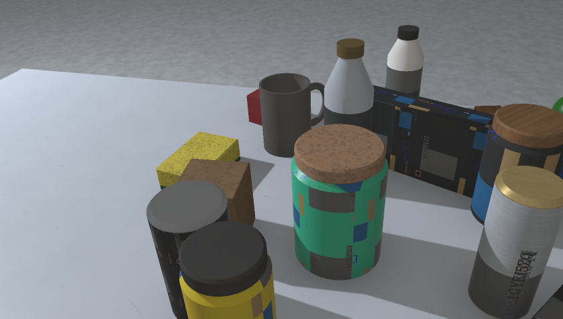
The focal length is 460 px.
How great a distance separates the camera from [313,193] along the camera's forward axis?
39.9 cm

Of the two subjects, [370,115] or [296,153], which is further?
[370,115]

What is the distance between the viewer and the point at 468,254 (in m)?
0.475

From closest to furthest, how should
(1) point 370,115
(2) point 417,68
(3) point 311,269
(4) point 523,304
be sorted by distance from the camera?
1. (4) point 523,304
2. (3) point 311,269
3. (1) point 370,115
4. (2) point 417,68

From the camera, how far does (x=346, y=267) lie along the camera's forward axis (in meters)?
0.438

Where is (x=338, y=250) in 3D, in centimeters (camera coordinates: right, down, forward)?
(5.3, 8.4, 42.5)

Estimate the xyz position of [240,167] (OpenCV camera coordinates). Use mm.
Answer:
(-43, 9, 487)

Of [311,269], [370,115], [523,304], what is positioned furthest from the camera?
[370,115]

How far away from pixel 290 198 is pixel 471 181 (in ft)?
0.705

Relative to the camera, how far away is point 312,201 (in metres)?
0.405

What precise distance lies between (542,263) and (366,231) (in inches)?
5.61

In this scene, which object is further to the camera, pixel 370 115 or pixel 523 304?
pixel 370 115

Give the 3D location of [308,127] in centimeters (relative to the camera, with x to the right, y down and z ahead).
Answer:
(3.7, -4.5, 63.9)

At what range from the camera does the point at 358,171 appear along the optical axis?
383mm

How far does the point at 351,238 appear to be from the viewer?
418mm

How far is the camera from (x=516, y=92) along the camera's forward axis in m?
2.395

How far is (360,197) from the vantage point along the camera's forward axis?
1.293 ft

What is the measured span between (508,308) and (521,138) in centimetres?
15.5

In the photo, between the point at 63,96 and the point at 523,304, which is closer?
the point at 523,304

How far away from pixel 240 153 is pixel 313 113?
15.7 centimetres

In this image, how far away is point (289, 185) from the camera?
591 mm

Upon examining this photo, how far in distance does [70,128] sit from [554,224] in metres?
0.688

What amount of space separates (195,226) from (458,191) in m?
0.348
